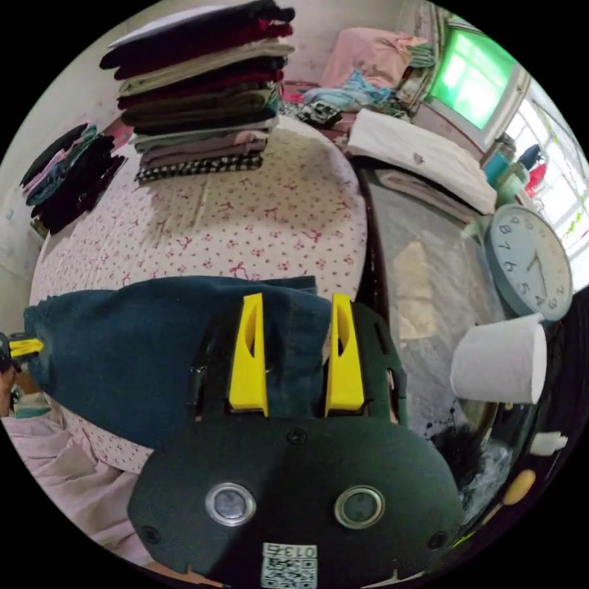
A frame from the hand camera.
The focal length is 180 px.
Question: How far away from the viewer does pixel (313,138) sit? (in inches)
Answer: 15.3

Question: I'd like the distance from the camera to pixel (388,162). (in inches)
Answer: 9.6

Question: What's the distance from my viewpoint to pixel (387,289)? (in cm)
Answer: 22.3

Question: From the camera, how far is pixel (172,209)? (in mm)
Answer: 280

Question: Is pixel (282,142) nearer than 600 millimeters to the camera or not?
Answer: Yes.

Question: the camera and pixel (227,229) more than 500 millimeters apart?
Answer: No.

